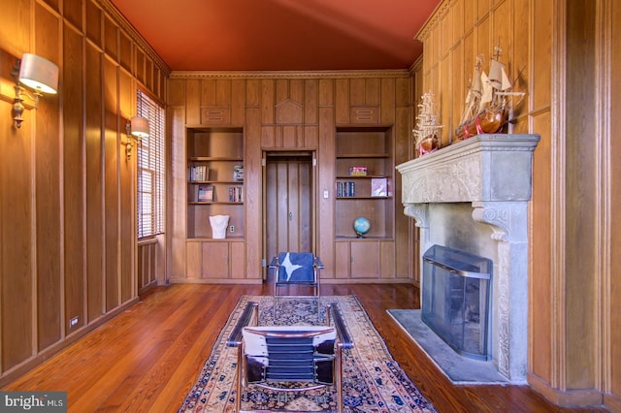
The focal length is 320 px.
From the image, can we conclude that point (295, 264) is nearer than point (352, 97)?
Yes

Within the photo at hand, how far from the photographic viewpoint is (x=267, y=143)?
532 cm

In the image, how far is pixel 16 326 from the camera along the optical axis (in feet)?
7.61

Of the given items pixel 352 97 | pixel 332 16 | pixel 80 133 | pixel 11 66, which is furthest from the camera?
pixel 352 97

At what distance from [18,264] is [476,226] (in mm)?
3618

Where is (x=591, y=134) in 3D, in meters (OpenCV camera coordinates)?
(1.77, -0.46, 2.02)

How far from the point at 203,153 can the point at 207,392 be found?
436 centimetres

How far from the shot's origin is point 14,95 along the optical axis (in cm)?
231

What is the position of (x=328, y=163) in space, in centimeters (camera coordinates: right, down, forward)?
(30, -72, 532)

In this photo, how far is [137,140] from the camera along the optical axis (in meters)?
4.14

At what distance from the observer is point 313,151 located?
5391 millimetres

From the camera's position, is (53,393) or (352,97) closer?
(53,393)

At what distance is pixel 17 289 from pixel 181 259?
297 centimetres

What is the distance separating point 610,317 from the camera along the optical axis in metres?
1.96

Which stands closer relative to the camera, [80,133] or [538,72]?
[538,72]

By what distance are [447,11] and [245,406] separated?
4.07m

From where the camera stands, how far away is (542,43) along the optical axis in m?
2.12

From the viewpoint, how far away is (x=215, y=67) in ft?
16.8

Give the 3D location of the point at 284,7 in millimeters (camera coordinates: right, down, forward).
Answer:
(-284, -2206, 3545)

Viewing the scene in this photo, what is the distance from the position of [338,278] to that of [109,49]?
4365 millimetres

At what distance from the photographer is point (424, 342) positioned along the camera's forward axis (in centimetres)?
293

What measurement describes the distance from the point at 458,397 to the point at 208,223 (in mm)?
4576

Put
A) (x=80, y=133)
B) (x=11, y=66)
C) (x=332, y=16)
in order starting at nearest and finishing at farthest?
(x=11, y=66) → (x=80, y=133) → (x=332, y=16)
